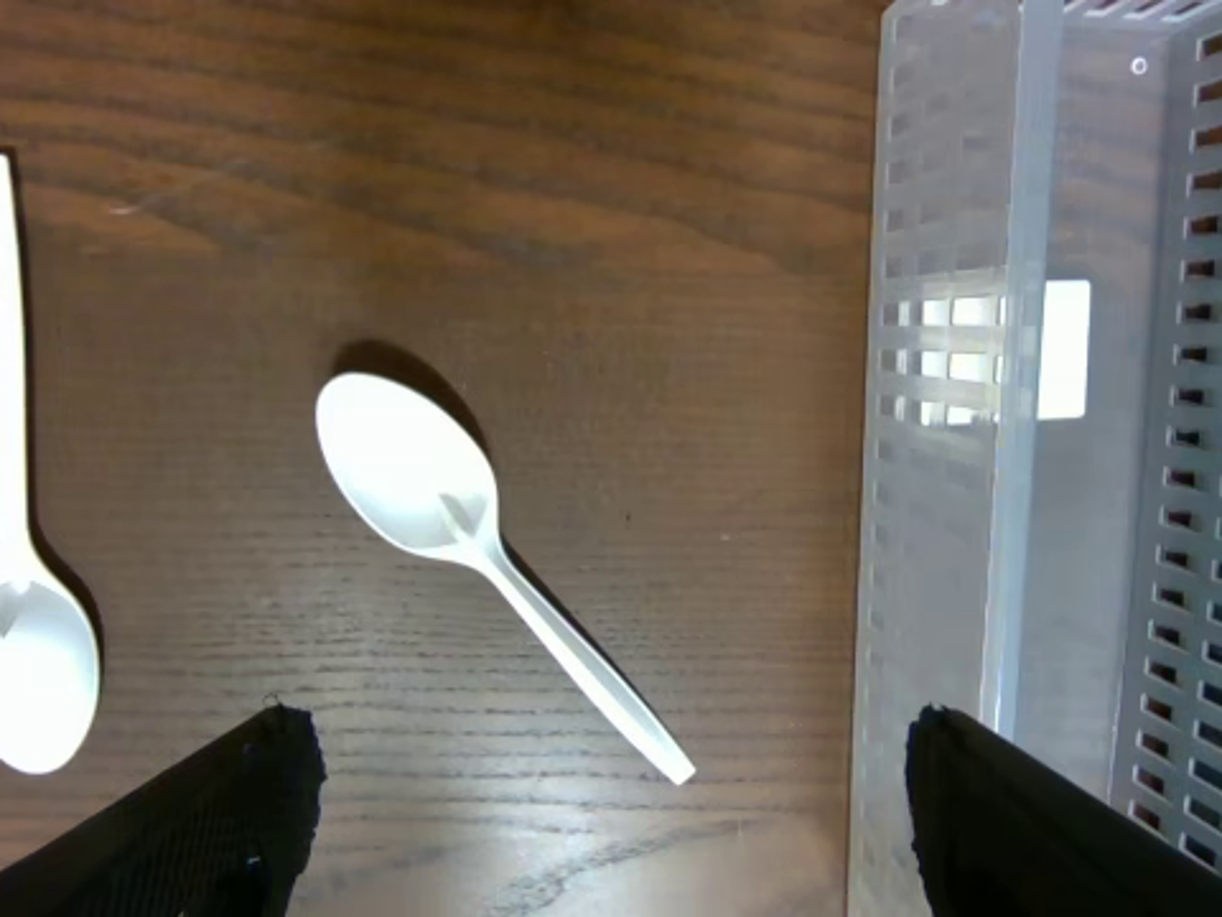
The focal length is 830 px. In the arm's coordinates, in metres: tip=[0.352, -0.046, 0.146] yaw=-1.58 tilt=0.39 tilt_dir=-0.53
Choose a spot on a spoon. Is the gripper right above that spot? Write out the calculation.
Spoon: pixel (408, 467)
Going straight down, the gripper lands at: (497, 512)
Offset right in the image: about -0.025 m
Offset up in the image: about 0.014 m
Image right, in the arm's axes = (cos(yaw), sin(yaw)) = (cos(-1.58), sin(-1.58)) = (-0.009, -1.000)
Image up, in the arm's axes = (-sin(yaw), cos(yaw)) = (1.000, -0.009)
Move = offset right * image right + offset up * image up = -0.025 * (-0.009, -1.000) + 0.014 * (1.000, -0.009) = (0.014, 0.025) m
Goal = tip + move = (0.352, -0.046) + (0.014, 0.025) = (0.366, -0.021) m
Distance to move = sqrt(0.014^2 + 0.025^2) = 0.029 m
Lined up (within 0.02 m)? 0.029 >= 0.02, so no
